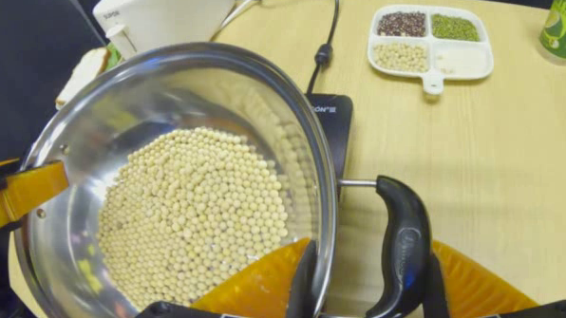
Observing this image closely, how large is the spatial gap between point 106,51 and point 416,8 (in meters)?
0.519

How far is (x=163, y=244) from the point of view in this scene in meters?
0.225

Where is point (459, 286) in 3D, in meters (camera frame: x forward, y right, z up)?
(0.089, 0.060, -0.056)

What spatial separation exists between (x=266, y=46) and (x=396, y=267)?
37.9cm

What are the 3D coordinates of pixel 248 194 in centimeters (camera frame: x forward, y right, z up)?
(22.8, -2.7, -3.0)

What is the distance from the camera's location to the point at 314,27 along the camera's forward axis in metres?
0.404

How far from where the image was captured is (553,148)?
22.2 centimetres

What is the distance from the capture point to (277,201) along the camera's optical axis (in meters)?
0.218

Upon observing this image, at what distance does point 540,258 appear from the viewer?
0.594ft

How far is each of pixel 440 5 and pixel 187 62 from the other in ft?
1.296

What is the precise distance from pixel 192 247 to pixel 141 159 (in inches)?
4.33

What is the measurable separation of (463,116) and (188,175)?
27.7 centimetres

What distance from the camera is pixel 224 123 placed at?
0.251 m

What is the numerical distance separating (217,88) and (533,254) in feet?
1.009

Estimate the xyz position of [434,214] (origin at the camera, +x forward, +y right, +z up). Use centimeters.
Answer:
(23.8, 12.8, -5.8)

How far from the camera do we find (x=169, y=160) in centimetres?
26.1

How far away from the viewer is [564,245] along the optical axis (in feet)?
0.577

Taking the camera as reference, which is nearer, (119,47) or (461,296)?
(461,296)

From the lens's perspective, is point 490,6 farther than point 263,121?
Yes

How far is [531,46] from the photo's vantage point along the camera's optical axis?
288mm

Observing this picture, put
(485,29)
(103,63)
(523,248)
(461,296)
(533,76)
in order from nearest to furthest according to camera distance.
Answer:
(461,296)
(523,248)
(533,76)
(485,29)
(103,63)

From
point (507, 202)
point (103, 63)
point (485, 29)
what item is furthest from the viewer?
point (103, 63)
